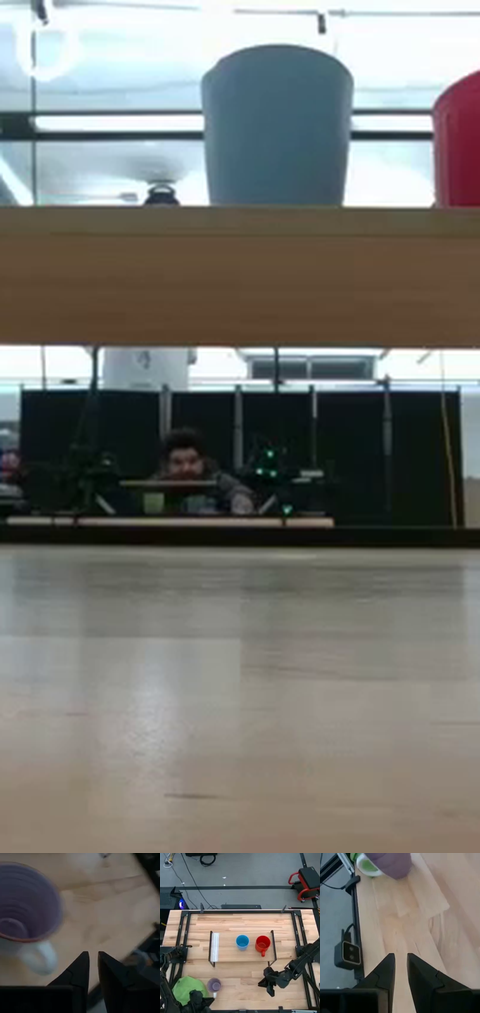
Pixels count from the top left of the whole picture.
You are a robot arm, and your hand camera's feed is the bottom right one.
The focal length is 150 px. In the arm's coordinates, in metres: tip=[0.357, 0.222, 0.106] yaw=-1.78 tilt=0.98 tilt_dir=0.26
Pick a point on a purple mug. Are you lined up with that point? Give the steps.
Purple mug: at (388, 863)
Going straight down, the gripper lands at: (445, 981)
Gap right in the image: about -0.056 m
Gap up in the image: about 0.219 m
Image right, in the arm's axes = (cos(yaw), sin(yaw)) = (cos(-1.78), sin(-1.78)) = (-0.208, -0.978)
Image up, in the arm's axes = (-sin(yaw), cos(yaw)) = (0.978, -0.208)
Move = gap right * image right + gap up * image up = -0.056 * (-0.208, -0.978) + 0.219 * (0.978, -0.208) = (0.226, 0.009) m
New position = tip + move = (0.357, 0.222) + (0.226, 0.009) = (0.583, 0.231) m
Length of the move = sqrt(0.226^2 + 0.009^2) = 0.226 m
Lined up (within 0.02 m)? 0.226 >= 0.02, so no
